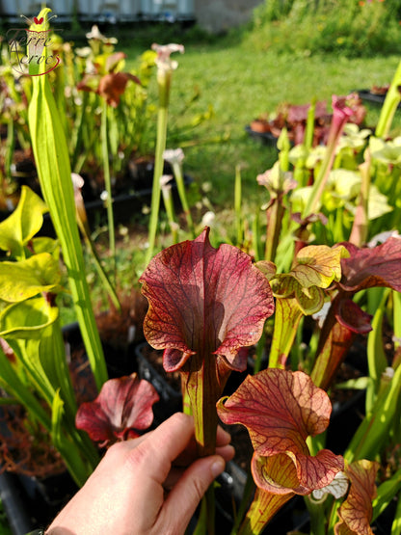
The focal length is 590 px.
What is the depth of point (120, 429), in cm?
61.7
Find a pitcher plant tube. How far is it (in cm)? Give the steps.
Location: (203, 320)
Opposite edges: (205, 229), (205, 453)
Apparent size = 453 - 229 = 224 px
True size ~ 18.0 cm
Distance = focal length * true size / apparent size = 590 * 18.0 / 224 = 47.4 cm
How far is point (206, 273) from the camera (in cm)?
47.4
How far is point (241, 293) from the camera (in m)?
0.468
